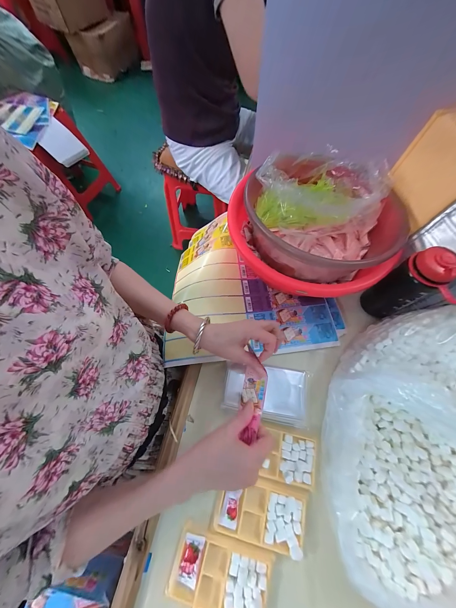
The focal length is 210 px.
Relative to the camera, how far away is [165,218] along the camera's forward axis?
53.89 inches

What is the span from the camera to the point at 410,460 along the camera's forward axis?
0.329 m

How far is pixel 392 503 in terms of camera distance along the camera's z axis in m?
0.309

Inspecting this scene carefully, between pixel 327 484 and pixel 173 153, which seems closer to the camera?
pixel 327 484

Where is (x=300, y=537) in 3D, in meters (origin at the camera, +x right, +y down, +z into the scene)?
(0.105, 0.342, 0.309)

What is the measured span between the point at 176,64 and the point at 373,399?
3.283 ft

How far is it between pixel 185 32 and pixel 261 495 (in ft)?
3.472

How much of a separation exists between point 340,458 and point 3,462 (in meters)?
0.369

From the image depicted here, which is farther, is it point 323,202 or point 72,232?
point 323,202

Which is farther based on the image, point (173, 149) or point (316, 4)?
point (173, 149)

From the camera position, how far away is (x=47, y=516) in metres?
0.192

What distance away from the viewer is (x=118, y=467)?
286 millimetres

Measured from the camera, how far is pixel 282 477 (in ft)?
1.102

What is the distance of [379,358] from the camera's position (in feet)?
1.122

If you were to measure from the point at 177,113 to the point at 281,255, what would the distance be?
0.687 meters

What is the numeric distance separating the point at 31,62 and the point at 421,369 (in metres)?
2.027

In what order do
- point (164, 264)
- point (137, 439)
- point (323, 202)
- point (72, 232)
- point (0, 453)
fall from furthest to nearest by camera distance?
point (164, 264) → point (323, 202) → point (137, 439) → point (72, 232) → point (0, 453)

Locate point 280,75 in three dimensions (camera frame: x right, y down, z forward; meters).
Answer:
(0.144, -0.622, 0.576)

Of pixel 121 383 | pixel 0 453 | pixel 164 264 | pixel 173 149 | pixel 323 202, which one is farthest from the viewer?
pixel 164 264

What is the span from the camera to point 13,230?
15.6 centimetres

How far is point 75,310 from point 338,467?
1.279 feet

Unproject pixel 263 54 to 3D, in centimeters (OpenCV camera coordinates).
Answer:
(9.1, -63.5, 53.8)

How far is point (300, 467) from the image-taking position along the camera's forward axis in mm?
343
